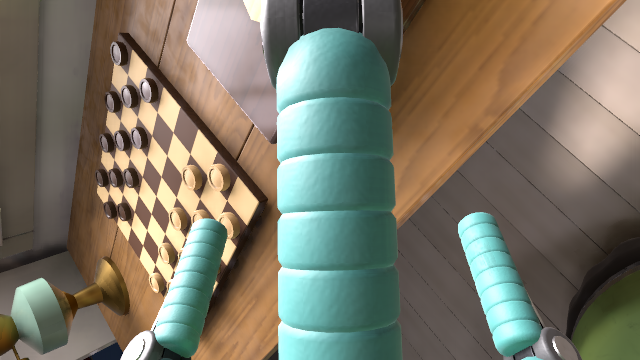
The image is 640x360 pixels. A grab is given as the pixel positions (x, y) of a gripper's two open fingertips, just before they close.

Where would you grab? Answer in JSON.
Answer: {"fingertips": [[147, 68], [155, 111]]}

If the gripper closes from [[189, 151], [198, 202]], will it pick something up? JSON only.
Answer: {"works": true}

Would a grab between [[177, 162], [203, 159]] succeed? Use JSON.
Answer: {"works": false, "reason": "slips"}

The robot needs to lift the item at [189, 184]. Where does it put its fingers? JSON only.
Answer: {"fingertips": [[188, 156], [200, 198]]}

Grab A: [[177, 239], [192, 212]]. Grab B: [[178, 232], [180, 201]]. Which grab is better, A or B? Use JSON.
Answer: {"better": "B", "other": "slips"}

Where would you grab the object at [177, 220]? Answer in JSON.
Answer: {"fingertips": [[173, 199], [187, 237]]}

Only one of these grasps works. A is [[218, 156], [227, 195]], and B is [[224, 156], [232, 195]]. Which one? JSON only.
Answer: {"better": "A", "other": "slips"}

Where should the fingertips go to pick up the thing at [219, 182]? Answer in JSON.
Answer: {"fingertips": [[214, 153], [228, 199]]}

